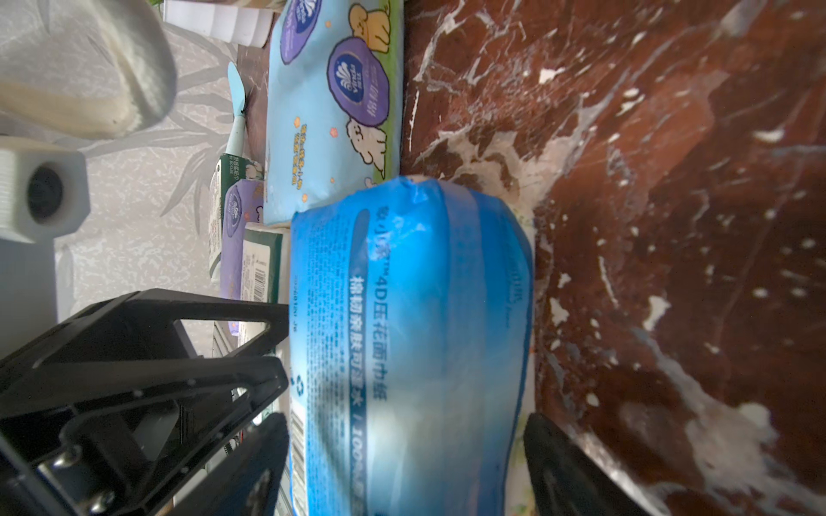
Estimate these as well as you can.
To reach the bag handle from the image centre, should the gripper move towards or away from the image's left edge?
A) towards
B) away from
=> A
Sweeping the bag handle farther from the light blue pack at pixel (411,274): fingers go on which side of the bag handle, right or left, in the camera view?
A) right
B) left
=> A
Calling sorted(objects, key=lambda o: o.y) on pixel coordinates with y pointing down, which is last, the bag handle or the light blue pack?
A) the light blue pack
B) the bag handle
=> A
